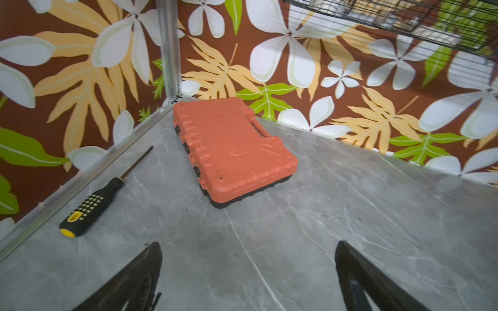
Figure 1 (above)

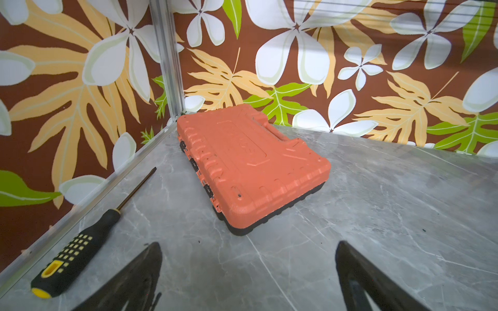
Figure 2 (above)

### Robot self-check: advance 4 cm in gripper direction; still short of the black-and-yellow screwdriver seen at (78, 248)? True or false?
true

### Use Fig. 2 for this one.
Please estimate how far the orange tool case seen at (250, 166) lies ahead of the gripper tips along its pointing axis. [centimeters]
16.5 cm

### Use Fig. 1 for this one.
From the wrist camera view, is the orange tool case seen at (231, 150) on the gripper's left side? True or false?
true

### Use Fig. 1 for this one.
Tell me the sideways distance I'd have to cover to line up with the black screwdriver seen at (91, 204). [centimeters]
left: 22.4 cm

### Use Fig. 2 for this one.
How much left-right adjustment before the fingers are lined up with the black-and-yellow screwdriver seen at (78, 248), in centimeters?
left: 18.8 cm

